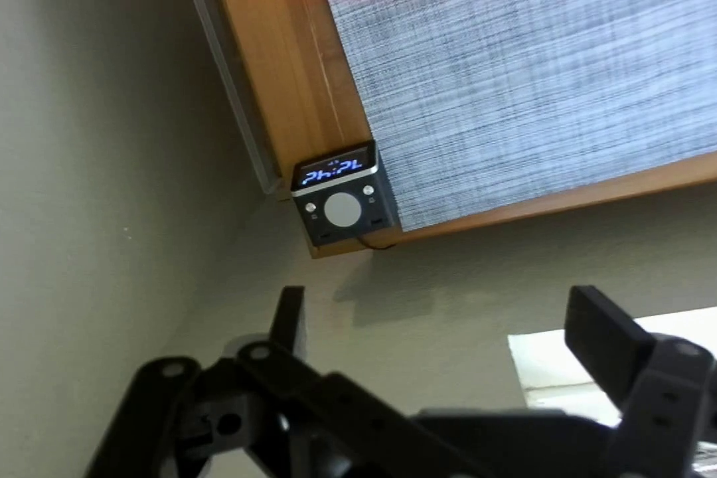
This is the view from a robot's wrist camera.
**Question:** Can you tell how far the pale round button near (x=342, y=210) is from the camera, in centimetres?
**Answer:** about 51.7 cm

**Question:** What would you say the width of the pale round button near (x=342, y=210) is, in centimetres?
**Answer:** about 4.0 cm

